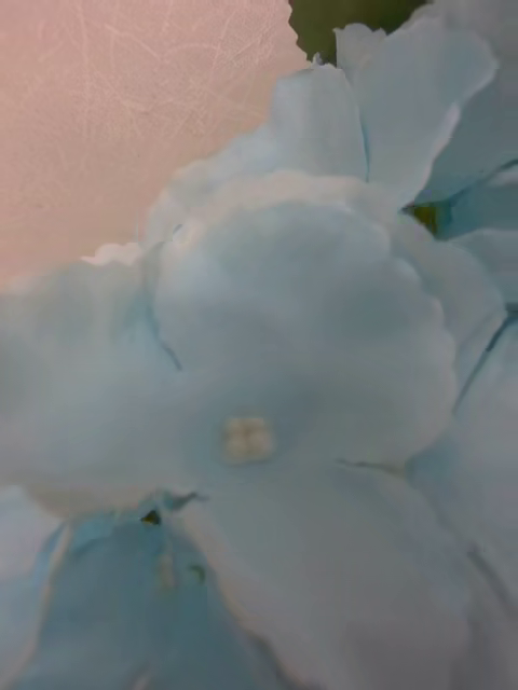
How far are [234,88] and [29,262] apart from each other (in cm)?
7.2

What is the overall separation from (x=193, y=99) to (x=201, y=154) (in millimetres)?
14

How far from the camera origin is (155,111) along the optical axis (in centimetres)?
11.0

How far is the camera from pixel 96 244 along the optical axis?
0.114 meters

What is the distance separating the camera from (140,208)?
0.114m

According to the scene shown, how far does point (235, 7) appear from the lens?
0.352 feet

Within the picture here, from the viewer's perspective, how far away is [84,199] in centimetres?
11.2

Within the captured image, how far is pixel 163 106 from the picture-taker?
110mm

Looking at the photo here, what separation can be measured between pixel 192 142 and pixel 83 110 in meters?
0.029

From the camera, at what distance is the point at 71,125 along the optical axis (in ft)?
0.355

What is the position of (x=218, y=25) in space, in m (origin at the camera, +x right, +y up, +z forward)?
(-0.010, 0.082, 0.108)

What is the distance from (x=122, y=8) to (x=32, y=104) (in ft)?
0.108

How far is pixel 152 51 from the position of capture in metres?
0.107

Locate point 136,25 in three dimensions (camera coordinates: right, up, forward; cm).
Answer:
(-3.0, 8.1, 10.5)

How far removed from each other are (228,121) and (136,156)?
1.03 inches

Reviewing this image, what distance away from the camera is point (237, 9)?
10.7cm

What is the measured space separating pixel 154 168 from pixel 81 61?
0.031 m

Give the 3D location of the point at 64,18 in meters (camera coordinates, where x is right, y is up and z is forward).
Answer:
(-0.048, 0.081, 0.103)
